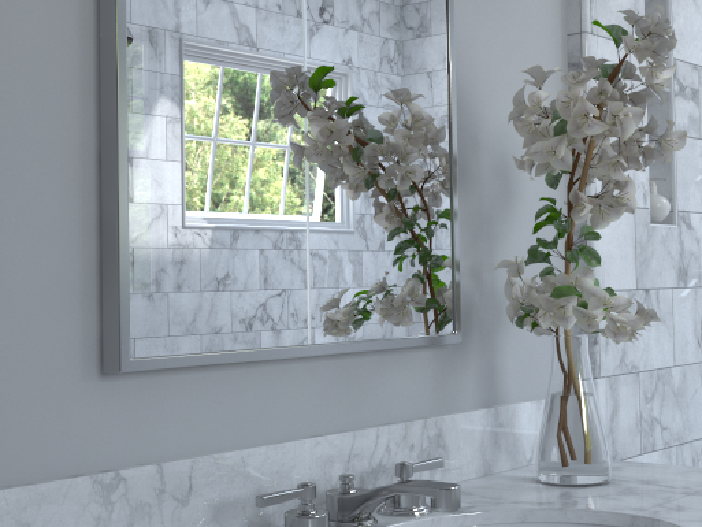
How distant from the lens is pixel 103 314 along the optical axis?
4.69 ft

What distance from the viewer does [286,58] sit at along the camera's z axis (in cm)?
165

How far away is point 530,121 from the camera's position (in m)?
1.90

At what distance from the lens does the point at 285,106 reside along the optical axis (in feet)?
5.39

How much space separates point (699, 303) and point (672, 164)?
0.67 m

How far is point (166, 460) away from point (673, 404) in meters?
3.71

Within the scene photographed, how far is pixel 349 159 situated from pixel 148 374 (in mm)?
457

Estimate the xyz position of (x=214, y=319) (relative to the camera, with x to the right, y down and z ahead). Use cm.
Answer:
(-17, 7, 153)

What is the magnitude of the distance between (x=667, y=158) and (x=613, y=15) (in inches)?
160

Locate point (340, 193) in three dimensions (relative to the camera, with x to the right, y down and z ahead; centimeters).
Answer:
(-2, -10, 173)

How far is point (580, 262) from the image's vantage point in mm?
2268

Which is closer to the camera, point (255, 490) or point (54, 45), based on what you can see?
point (54, 45)

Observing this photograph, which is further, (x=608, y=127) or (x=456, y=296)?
(x=456, y=296)

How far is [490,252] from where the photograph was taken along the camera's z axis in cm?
207

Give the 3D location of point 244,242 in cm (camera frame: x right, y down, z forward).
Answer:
(-14, -3, 158)

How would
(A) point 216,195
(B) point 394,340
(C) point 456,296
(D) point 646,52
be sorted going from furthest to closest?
(C) point 456,296
(B) point 394,340
(D) point 646,52
(A) point 216,195

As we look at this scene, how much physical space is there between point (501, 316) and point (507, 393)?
133 mm

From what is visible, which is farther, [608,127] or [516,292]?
[516,292]

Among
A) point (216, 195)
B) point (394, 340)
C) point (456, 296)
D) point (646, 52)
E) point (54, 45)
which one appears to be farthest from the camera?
point (456, 296)

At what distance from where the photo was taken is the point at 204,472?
5.00 ft

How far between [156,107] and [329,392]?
0.50m

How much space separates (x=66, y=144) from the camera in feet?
4.58

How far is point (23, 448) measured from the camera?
134cm
